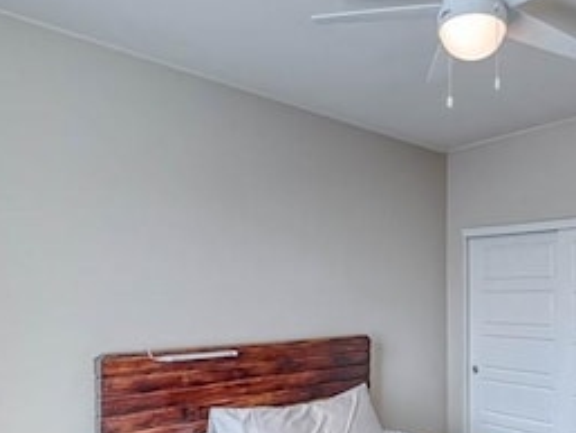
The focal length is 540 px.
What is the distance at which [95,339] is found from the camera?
2769 millimetres

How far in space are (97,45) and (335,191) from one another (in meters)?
1.45

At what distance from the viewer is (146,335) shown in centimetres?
288

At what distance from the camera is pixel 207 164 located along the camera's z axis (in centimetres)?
318

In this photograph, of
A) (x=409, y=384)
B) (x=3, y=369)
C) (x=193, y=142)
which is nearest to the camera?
(x=3, y=369)

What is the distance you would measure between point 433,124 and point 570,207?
1084 mm

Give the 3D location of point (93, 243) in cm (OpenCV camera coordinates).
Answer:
(-84, 15, 284)

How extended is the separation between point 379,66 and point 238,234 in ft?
3.93

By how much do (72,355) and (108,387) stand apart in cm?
21

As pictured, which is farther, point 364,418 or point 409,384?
point 409,384

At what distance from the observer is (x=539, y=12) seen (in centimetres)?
214

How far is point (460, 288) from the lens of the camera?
4023 millimetres

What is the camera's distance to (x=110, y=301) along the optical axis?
2.83m

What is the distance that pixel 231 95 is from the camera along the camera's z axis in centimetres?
330

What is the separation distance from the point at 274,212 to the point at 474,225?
1.60m

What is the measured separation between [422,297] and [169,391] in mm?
1977

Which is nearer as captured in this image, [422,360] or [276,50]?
[276,50]

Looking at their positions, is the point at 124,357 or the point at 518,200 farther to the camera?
the point at 518,200

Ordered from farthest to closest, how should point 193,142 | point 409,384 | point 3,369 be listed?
1. point 409,384
2. point 193,142
3. point 3,369

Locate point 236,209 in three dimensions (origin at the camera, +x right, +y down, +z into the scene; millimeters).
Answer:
(-238, -15, 3231)

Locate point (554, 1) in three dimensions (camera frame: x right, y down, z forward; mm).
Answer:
(1055, -850, 2047)

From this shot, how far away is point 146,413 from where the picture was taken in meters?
2.73

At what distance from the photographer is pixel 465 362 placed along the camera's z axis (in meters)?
3.91
